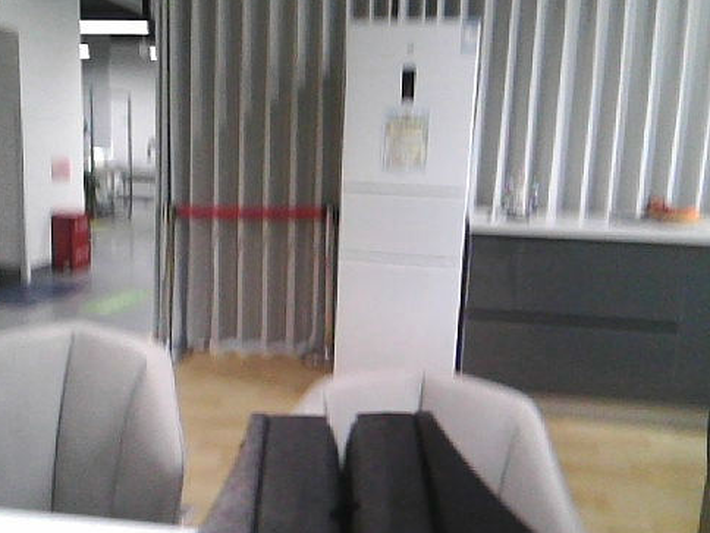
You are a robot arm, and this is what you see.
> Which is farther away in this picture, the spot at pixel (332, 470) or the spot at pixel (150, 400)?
the spot at pixel (150, 400)
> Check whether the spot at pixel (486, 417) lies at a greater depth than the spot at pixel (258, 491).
yes
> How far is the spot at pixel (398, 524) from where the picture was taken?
~9.1cm
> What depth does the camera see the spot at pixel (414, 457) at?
~10.5cm
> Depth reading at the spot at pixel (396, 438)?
~11.1cm
